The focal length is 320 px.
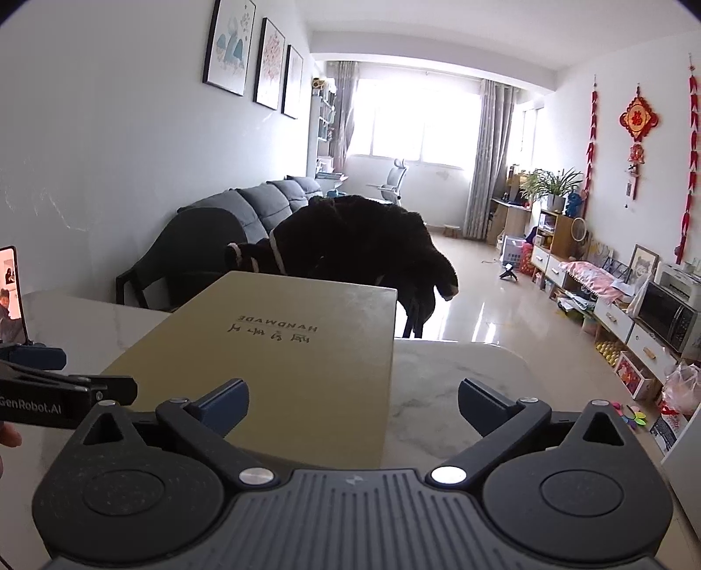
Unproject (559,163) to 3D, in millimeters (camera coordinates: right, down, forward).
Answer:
(2333, -1590, 2941)

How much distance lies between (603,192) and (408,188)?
114.96 inches

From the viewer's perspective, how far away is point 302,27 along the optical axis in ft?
7.924

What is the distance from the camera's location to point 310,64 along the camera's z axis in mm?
3027

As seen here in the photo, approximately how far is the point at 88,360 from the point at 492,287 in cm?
317.5

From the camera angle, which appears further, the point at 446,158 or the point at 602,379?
the point at 446,158

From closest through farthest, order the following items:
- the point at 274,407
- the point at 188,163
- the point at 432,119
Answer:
the point at 274,407
the point at 188,163
the point at 432,119

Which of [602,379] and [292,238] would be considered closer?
[292,238]

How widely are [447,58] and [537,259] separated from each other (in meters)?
2.512

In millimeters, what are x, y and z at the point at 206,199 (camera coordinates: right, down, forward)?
(-738, -524, 1468)

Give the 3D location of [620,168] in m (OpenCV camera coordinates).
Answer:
(2.261, -1.154, 1.915)

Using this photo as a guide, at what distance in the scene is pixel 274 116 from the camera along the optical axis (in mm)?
2369

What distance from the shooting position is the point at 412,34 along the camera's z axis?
9.027 feet

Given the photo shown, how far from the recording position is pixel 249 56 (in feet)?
5.265

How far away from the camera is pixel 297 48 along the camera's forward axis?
244.9 cm

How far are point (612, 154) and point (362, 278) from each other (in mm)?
2746

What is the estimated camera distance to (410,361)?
0.487m

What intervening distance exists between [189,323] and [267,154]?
2492mm

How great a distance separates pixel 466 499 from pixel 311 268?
97.3 cm

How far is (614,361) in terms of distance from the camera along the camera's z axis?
1734mm

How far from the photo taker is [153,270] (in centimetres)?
110.4

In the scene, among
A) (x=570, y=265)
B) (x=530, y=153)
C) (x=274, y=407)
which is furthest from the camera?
(x=530, y=153)

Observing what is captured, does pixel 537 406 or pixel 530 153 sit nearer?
pixel 537 406
